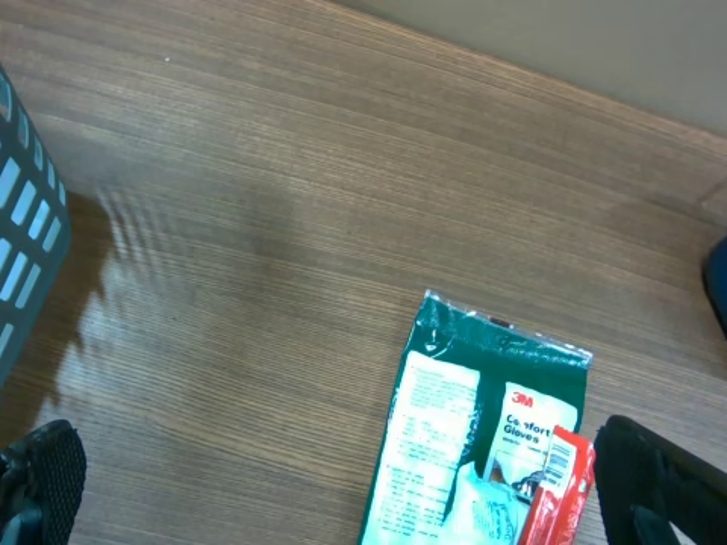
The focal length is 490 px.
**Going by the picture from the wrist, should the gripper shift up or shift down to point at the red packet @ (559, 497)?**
down

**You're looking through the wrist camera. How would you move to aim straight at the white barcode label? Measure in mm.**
151 mm to the right, then 194 mm down

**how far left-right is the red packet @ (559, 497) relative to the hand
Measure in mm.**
148 mm to the right

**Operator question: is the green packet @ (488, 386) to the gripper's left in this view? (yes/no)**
no

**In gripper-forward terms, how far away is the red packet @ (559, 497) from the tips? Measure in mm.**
approximately 158 mm

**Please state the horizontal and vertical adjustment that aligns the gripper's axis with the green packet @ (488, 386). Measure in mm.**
104 mm to the right, then 149 mm down

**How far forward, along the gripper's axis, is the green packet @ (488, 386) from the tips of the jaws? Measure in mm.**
approximately 202 mm

